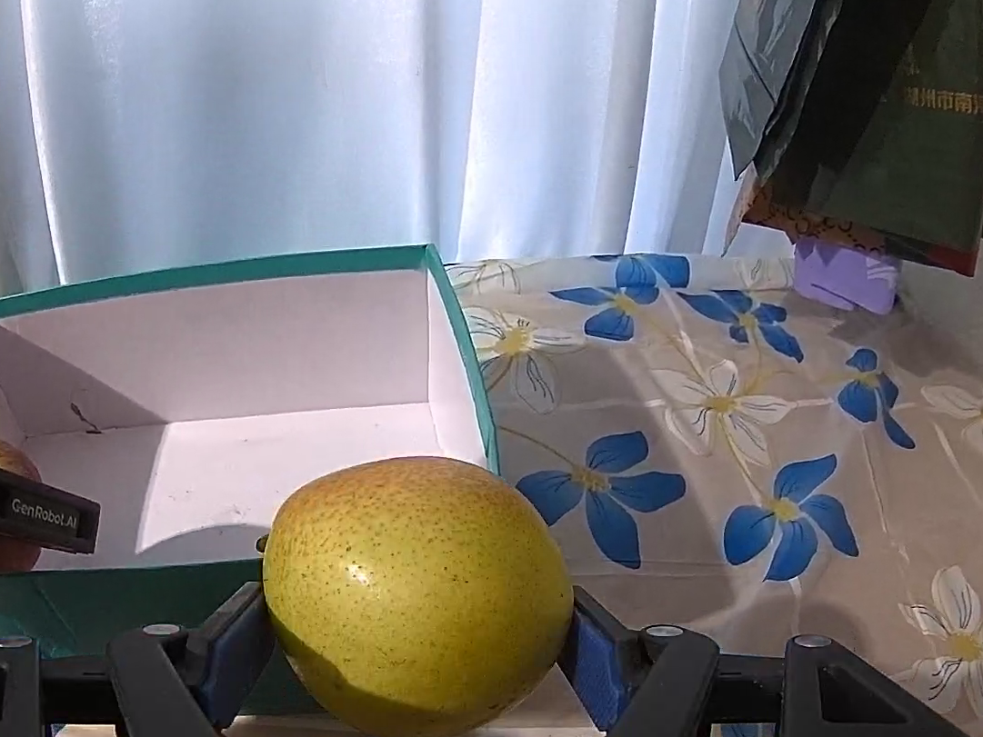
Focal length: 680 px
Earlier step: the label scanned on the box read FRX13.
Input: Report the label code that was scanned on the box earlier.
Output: FRX13
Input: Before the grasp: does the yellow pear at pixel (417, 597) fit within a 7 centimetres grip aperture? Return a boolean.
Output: true
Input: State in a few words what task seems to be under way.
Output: Moving fruit into or out of a box
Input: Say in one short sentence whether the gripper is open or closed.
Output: The gripper is closed around an object, with its jaws held apart by it.
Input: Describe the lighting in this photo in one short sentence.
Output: The scene is brightly lit, with strong light and distinct shadows.
